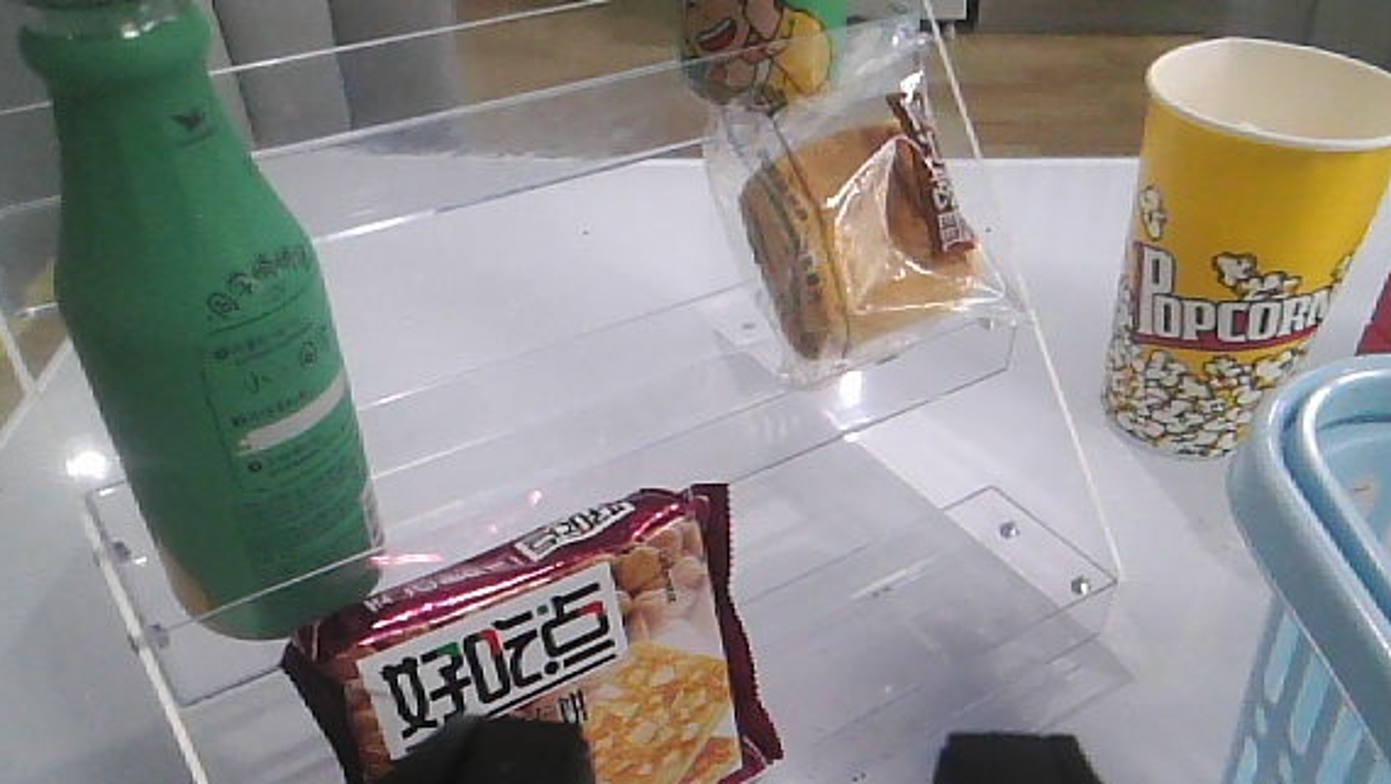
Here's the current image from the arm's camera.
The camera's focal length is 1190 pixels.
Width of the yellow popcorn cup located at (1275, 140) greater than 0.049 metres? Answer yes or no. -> Yes.
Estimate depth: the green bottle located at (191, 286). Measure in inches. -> 11.8 inches.
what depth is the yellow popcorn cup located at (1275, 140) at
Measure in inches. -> 19.6 inches.
